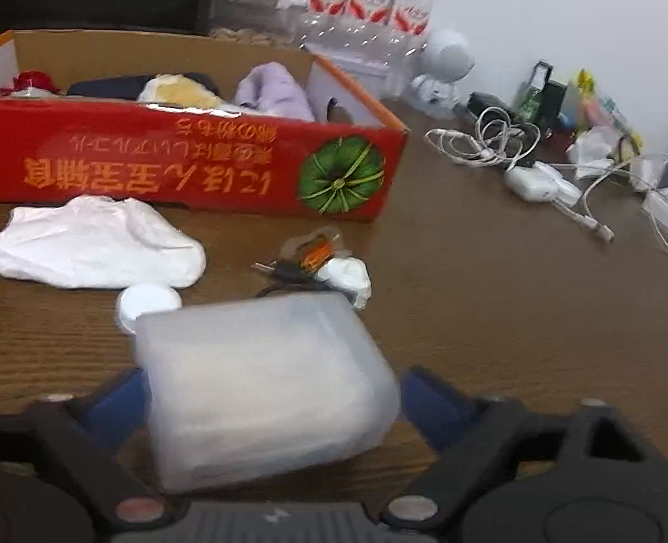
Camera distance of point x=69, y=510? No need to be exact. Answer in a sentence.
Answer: Point x=69, y=510 is at a depth of 5 centimetres.
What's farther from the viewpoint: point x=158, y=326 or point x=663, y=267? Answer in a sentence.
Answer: When point x=158, y=326 and point x=663, y=267 are compared by camera distance, the farther is point x=663, y=267.
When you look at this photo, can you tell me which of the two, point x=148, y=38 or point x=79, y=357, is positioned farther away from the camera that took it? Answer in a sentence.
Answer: When point x=148, y=38 and point x=79, y=357 are compared by camera distance, the farther is point x=148, y=38.
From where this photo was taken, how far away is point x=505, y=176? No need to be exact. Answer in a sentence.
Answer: Looking through the camera, point x=505, y=176 is about 48 centimetres away.
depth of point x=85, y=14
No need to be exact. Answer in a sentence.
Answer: Point x=85, y=14 is at a depth of 42 centimetres.
